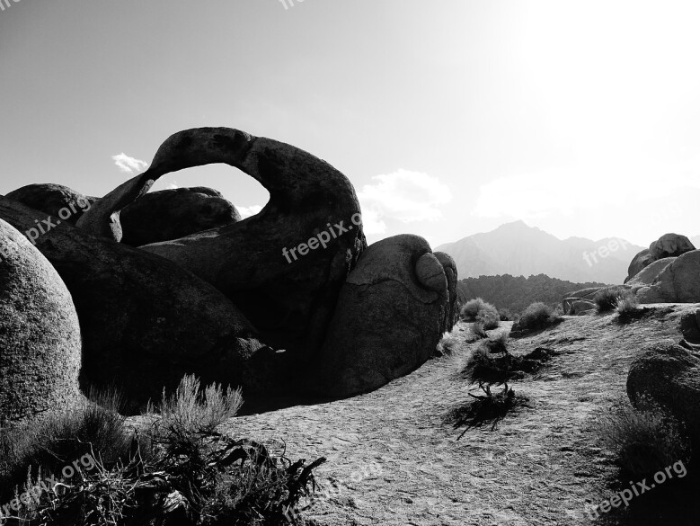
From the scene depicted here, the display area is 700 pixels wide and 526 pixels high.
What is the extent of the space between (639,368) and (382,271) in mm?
7416

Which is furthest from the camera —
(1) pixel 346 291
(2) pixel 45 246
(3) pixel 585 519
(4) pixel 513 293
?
(4) pixel 513 293

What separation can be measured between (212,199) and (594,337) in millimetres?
13840

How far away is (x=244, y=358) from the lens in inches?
347

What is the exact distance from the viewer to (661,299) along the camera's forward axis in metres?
16.2

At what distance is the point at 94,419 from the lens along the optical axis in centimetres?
457

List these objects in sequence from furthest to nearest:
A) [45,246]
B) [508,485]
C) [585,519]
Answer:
1. [45,246]
2. [508,485]
3. [585,519]

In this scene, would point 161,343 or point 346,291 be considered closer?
point 161,343

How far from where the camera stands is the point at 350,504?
416 cm

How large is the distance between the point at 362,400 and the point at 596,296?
29.7 ft

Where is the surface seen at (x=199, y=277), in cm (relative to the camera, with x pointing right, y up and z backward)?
(-387, -37, -1024)

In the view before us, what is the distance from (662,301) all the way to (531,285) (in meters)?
38.9

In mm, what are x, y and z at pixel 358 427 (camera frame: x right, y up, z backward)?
(139, -2842, -6846)

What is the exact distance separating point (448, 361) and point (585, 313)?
6262 millimetres

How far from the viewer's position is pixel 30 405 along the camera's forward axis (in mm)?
5089

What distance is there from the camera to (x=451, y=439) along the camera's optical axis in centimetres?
596

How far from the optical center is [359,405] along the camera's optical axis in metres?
8.32

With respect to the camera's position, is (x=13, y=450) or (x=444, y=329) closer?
(x=13, y=450)

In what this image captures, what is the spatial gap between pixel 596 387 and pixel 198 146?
11.5 m

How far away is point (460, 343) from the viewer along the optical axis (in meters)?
13.4

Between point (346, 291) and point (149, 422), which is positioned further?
point (346, 291)

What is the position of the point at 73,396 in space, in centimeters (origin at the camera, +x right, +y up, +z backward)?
(-404, -196, -582)

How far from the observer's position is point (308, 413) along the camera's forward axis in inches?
299
